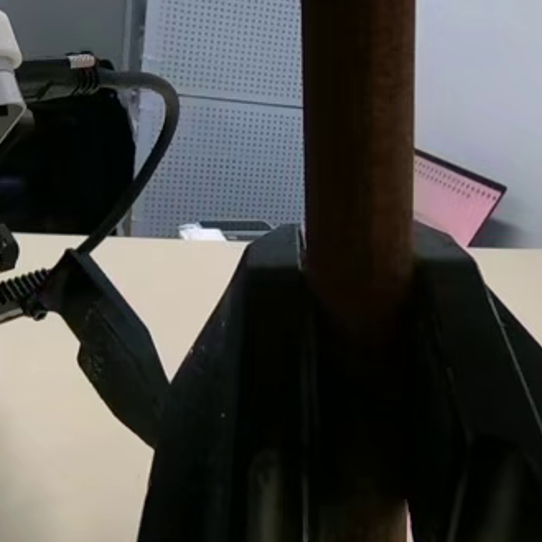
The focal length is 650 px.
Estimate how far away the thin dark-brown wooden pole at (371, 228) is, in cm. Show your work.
Real span ≈ 1.1 cm
Edge pixels: (307, 228), (411, 228)
Span in pixels = 411 - 307 = 104 px
Distance = focal length · real span / span in pixels = 650 · 1.1 / 104 = 6.9 cm
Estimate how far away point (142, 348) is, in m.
0.168
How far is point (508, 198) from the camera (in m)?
0.919
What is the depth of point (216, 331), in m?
0.067
